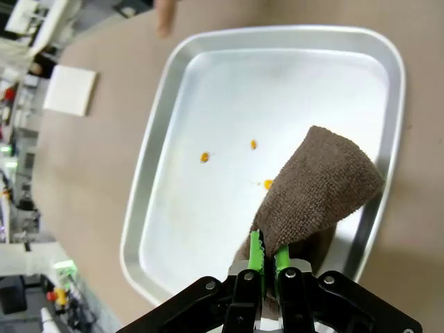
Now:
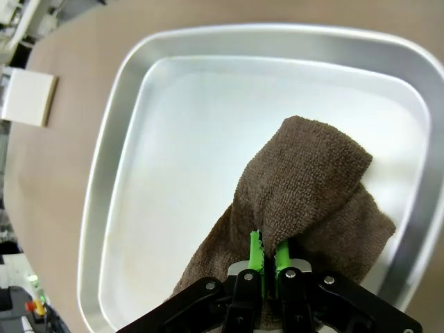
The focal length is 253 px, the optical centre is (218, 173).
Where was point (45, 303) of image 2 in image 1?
[69, 290]
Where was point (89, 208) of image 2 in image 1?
[140, 167]
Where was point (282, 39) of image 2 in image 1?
[287, 36]
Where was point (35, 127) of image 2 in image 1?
[75, 117]
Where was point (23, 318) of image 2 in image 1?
[43, 309]
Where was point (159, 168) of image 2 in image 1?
[201, 130]
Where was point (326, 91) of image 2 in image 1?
[317, 67]
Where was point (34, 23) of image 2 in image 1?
[56, 32]
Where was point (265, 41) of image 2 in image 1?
[276, 38]
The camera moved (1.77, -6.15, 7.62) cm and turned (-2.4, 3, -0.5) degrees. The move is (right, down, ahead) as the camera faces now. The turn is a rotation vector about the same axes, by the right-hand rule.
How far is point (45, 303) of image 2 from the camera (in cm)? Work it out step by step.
Match in image 1: (69, 290)
Lens distortion: too large to triangulate
Estimated depth ≈ 64.7 cm
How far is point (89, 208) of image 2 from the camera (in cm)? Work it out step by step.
Match in image 1: (140, 167)
Lens distortion: too large to triangulate
Estimated depth ≈ 25.3 cm
